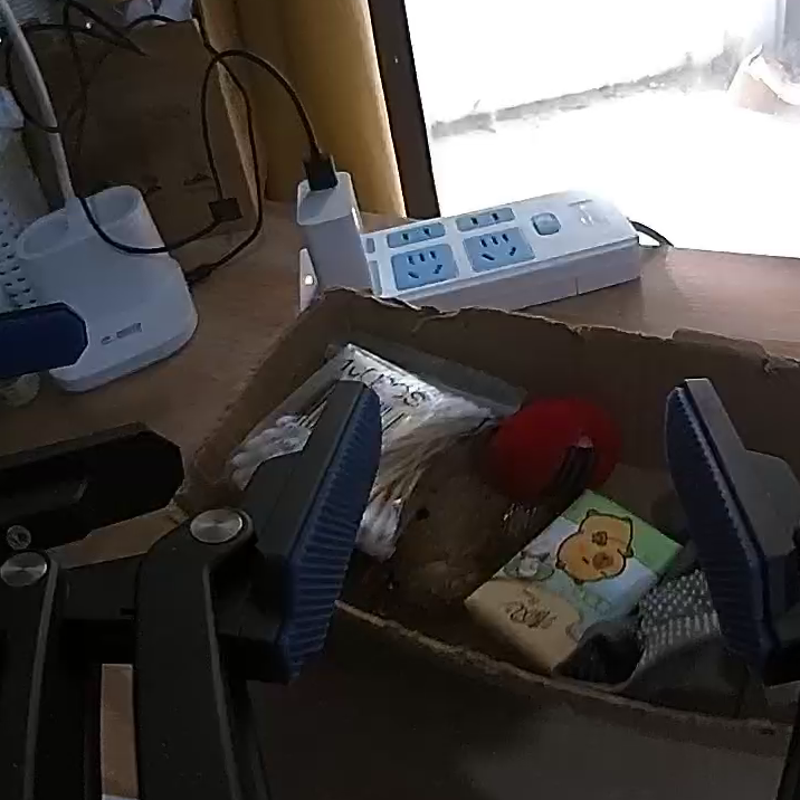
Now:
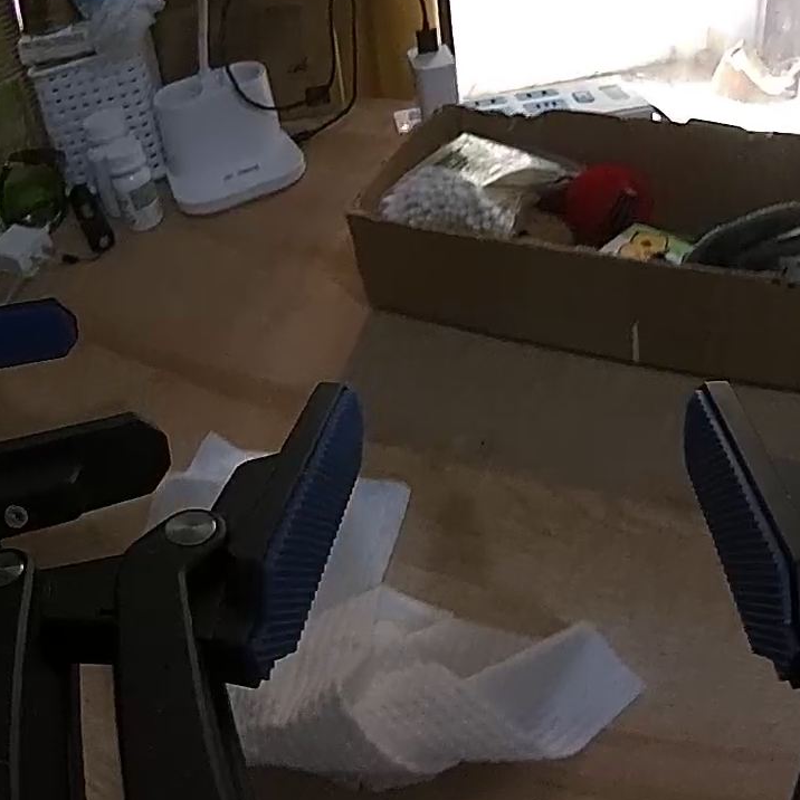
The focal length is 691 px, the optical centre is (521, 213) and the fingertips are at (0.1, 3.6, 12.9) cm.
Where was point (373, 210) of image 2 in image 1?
[220, 470]
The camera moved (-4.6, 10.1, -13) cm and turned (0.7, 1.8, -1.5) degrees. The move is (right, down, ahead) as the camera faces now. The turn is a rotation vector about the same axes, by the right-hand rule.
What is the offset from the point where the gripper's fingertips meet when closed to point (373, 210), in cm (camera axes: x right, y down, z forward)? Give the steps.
Match in image 1: (220, 470)
Lens distortion: too large to triangulate
Depth by eye ≈ 35.2 cm
Right of the camera = (x − centre x) × depth ÷ focal length = (373 − 521) × 35.2 ÷ 691 = -7.5 cm
Down from the camera = (y − centre y) × depth ÷ focal length = (210 − 213) × 35.2 ÷ 691 = -0.2 cm
From the fingertips = (right, down, depth) − fingertips = (-7.5, -0.2, 35.2) − (0.1, 3.6, 12.9) = (-7.6, -3.8, 22.3) cm
Between the fingers? no
